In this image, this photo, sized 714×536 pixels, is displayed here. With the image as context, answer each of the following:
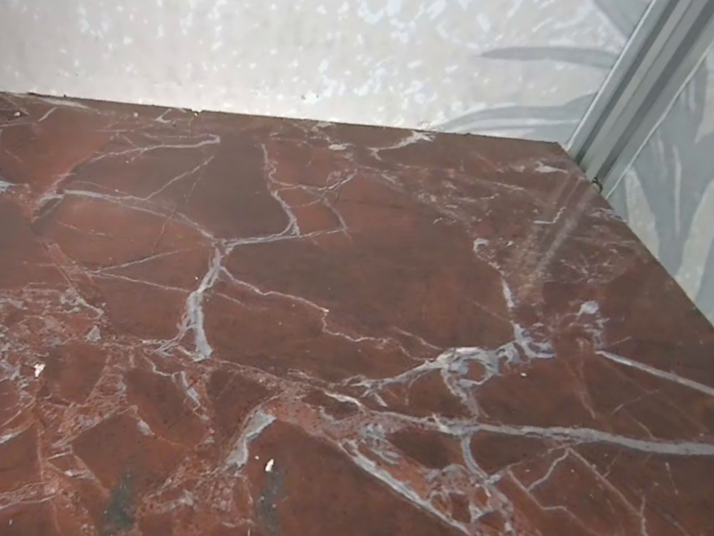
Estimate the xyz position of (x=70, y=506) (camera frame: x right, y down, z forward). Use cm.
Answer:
(-9.7, 7.7, 16.6)

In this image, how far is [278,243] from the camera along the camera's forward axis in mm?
311

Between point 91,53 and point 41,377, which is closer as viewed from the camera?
point 41,377

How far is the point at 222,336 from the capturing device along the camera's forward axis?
0.25m

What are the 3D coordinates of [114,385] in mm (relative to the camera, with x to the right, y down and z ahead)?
(-99, 44, 209)

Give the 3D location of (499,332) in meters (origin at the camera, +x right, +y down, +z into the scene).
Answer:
(0.066, 0.032, 0.307)

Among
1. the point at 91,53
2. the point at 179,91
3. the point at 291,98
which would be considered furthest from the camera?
the point at 291,98

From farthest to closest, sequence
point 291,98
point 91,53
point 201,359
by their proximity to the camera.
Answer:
1. point 291,98
2. point 91,53
3. point 201,359

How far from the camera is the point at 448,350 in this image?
11.27 inches

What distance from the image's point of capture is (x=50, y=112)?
34.9 cm

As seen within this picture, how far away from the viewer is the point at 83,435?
0.19 meters

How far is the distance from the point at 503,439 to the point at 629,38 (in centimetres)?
34.2

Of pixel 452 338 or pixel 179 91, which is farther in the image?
pixel 179 91

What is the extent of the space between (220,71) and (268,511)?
33.0 centimetres

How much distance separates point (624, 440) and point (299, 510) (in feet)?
0.50

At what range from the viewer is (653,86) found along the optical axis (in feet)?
1.60

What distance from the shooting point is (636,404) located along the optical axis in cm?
29.5

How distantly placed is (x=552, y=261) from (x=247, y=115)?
0.22m

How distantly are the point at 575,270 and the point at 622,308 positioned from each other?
3.0 centimetres

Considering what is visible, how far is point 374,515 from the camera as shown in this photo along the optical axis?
0.21 m

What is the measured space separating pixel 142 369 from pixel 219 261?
0.268 ft

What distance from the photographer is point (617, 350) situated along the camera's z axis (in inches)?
12.70

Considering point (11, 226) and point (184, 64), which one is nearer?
point (11, 226)
